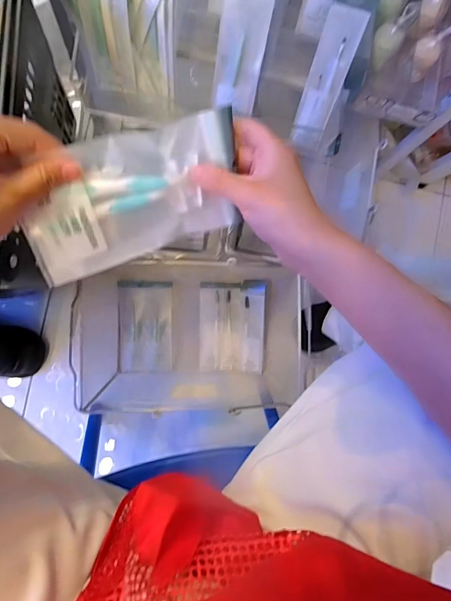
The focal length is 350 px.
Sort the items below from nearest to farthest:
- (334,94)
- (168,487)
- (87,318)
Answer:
(168,487) < (334,94) < (87,318)

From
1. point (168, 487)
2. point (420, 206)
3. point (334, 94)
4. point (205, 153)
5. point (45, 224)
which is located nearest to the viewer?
point (45, 224)

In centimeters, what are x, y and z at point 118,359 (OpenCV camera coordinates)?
(-21.1, 11.7, 70.9)

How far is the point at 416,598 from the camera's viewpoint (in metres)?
0.209

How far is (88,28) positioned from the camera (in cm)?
40.9

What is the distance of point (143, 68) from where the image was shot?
1.482 ft

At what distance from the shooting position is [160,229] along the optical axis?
0.286 metres

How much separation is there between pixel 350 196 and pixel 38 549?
0.670 meters

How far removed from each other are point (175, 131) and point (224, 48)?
0.857 feet

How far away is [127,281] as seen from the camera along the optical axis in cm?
69.2

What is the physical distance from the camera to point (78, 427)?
0.715 meters

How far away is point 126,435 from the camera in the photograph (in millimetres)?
699

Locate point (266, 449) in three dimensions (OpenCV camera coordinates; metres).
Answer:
(0.047, 0.170, 0.406)

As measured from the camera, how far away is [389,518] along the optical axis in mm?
290

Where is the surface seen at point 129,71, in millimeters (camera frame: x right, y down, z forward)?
(-121, -292, 448)

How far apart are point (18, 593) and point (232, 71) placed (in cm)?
58.3

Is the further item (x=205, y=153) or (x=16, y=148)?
(x=205, y=153)

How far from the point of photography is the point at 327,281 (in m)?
0.252

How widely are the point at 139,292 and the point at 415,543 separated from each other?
56.5 cm

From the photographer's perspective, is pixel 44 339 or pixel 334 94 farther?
pixel 44 339

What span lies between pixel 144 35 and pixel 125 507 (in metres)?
0.548

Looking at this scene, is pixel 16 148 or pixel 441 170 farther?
pixel 441 170

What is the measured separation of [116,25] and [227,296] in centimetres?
46.2
